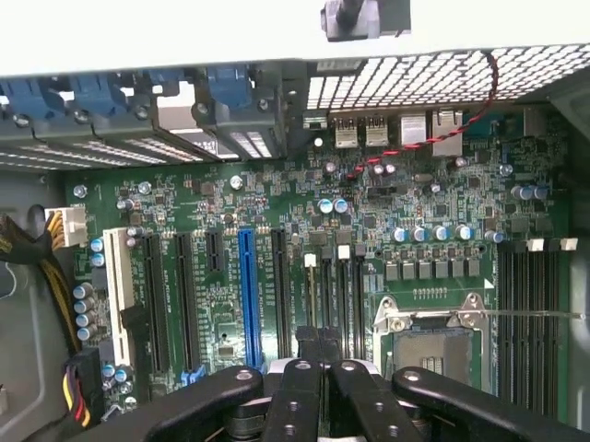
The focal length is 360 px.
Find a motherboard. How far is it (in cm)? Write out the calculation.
Location: (209, 258)
Opposite edges: (75, 260), (566, 266)
Span in the image = sqrt((566 - 75)^2 + (266 - 260)^2) = 491 px
Physical span ≈ 31.9 cm
Distance from the camera = focal length * physical span / span in the image = 360 * 31.9 / 491 = 23.4 cm
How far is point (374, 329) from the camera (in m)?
0.232
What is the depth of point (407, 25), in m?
0.078
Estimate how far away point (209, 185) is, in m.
0.230
